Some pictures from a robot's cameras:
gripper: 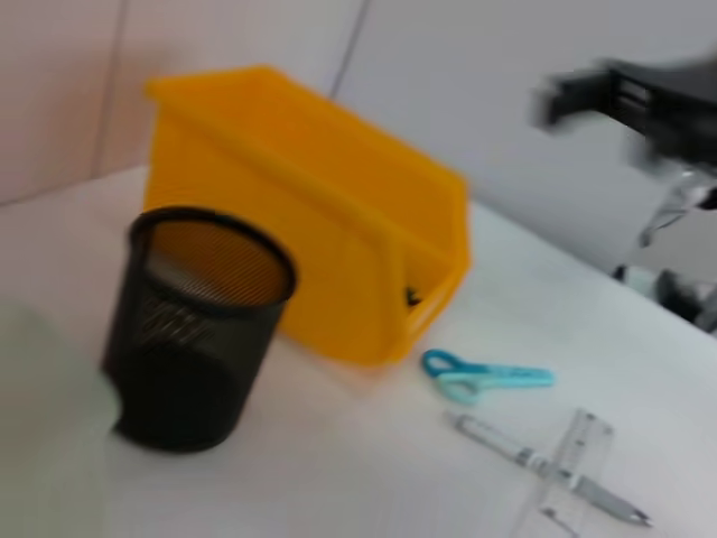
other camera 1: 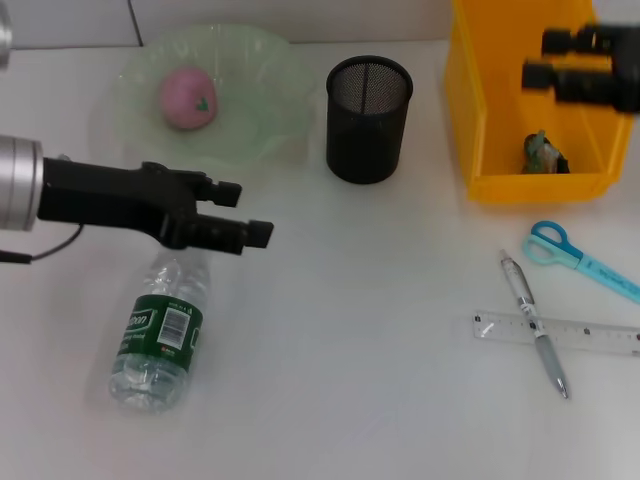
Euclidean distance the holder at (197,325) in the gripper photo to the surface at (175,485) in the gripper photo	88 mm
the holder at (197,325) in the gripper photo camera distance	303 mm
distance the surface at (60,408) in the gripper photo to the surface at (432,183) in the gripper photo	299 mm
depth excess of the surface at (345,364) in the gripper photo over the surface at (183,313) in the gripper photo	161 mm
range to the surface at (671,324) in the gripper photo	726 mm
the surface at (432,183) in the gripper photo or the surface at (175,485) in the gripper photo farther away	The surface at (432,183) in the gripper photo
